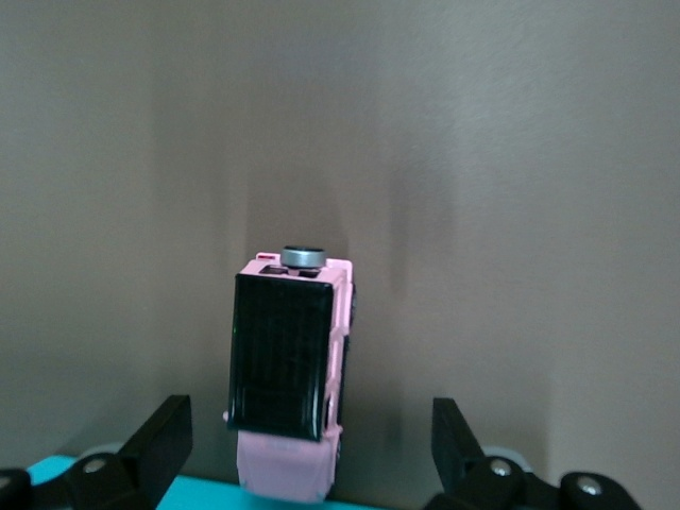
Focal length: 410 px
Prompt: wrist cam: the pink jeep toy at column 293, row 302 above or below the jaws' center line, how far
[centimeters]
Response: 4.2 up

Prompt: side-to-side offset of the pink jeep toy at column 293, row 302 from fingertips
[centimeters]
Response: 0.8 left

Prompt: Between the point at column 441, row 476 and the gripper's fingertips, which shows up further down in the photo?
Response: the point at column 441, row 476

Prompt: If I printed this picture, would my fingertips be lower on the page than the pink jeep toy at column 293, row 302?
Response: yes

